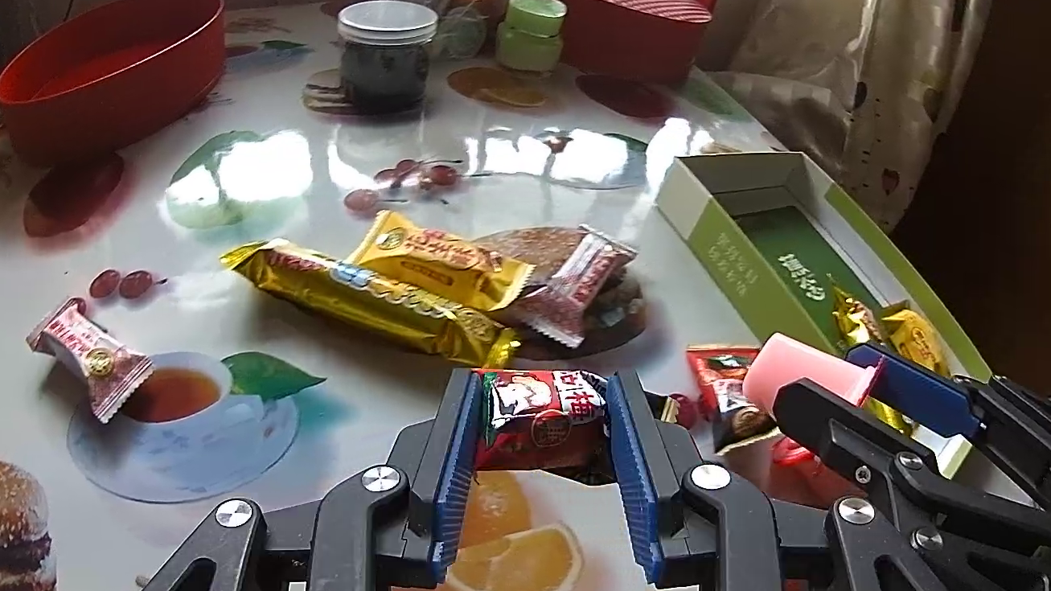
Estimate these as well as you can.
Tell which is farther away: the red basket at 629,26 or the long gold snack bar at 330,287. The farther one is the red basket.
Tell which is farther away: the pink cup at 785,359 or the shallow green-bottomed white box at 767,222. The farther one is the shallow green-bottomed white box.
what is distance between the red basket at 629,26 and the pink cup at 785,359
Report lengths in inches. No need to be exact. Roughly 14 in in a straight line.
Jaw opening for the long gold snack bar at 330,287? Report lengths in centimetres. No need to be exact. roughly 2 cm
